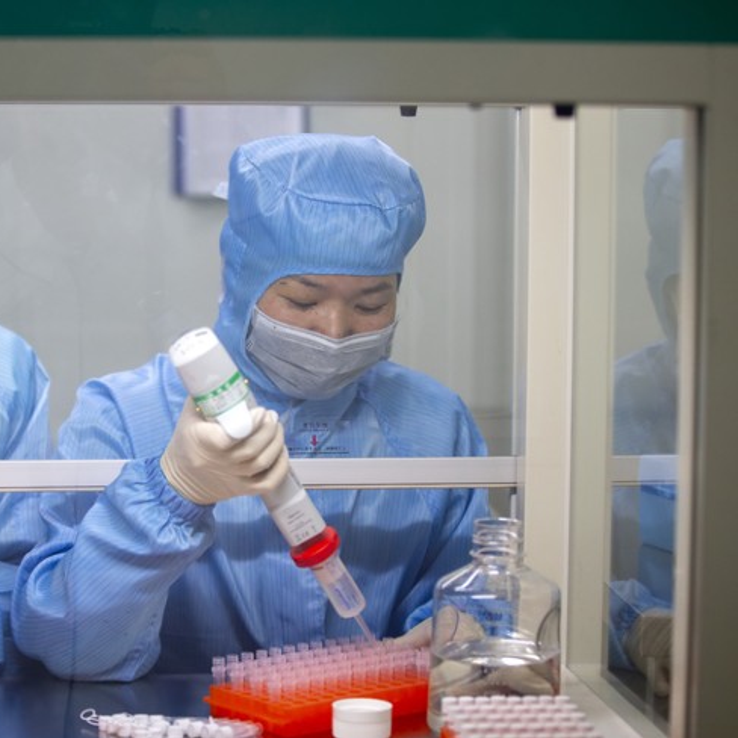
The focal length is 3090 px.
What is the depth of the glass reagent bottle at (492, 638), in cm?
283.8
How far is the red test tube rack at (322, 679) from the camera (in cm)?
280.4
